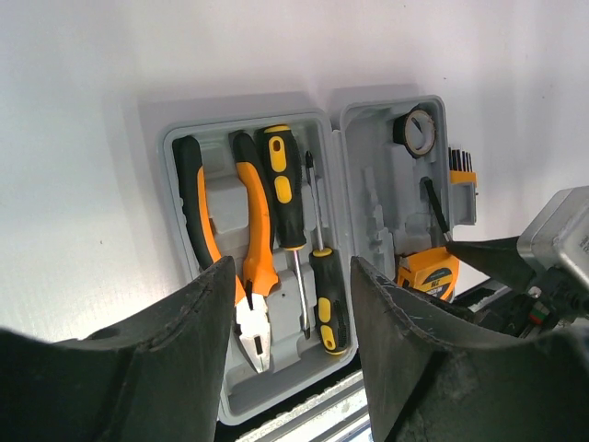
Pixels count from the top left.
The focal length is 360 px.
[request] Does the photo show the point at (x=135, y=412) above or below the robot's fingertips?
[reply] Below
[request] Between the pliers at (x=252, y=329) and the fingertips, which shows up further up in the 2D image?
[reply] The fingertips
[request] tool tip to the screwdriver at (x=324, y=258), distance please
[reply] Around 116 millimeters
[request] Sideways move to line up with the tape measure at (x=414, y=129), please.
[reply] Right 105 millimeters
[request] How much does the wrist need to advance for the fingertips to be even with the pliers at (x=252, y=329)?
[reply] Around 17 millimeters
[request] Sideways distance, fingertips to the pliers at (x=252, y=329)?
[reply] Left 28 millimeters
